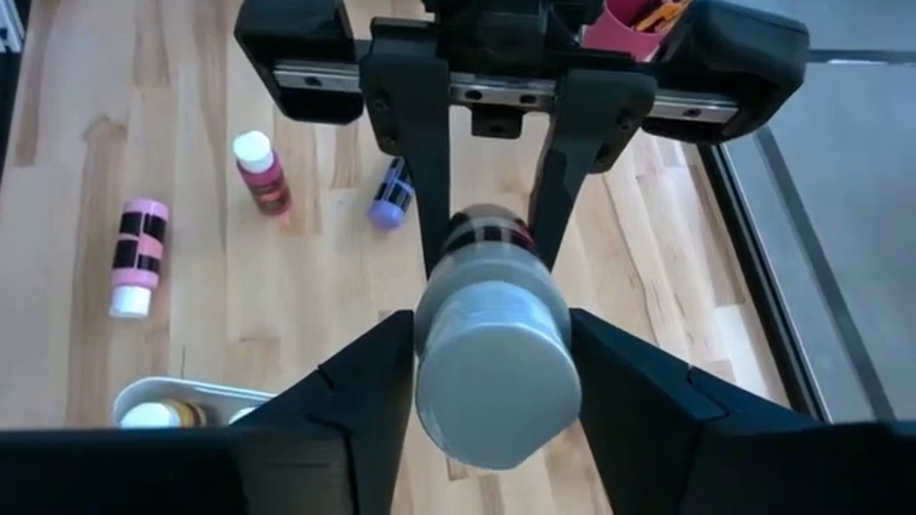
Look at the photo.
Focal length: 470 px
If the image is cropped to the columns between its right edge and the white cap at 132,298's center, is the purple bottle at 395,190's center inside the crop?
Yes
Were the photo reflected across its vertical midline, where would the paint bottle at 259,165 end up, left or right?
Right
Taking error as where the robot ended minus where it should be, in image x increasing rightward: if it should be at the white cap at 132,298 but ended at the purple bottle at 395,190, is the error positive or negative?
Positive
